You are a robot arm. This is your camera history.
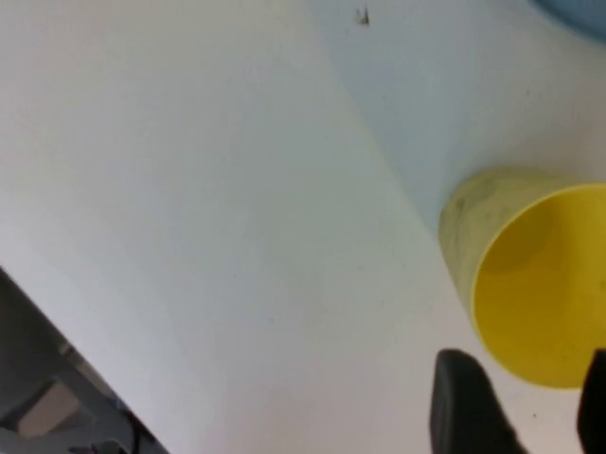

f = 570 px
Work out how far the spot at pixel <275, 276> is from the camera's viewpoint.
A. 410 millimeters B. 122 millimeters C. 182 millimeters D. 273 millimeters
D. 273 millimeters

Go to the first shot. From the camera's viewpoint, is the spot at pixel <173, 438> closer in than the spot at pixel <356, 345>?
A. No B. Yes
A. No

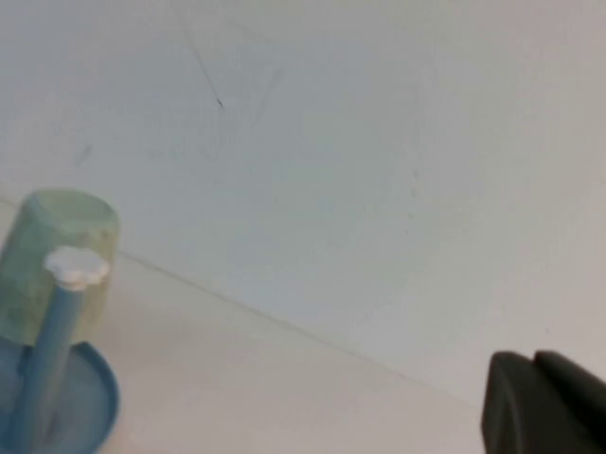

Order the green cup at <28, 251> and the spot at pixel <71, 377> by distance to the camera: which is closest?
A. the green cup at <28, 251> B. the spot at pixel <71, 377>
A. the green cup at <28, 251>

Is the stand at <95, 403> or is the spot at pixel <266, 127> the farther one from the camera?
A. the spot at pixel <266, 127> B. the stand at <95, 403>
A. the spot at pixel <266, 127>

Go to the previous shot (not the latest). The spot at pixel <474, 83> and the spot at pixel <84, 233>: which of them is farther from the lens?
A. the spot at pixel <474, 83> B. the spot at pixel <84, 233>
B. the spot at pixel <84, 233>

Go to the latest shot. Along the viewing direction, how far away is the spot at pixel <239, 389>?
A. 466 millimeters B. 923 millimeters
A. 466 millimeters

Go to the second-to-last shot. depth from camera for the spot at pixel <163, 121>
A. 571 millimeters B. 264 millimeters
B. 264 millimeters

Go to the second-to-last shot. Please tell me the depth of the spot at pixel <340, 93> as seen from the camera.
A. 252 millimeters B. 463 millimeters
A. 252 millimeters

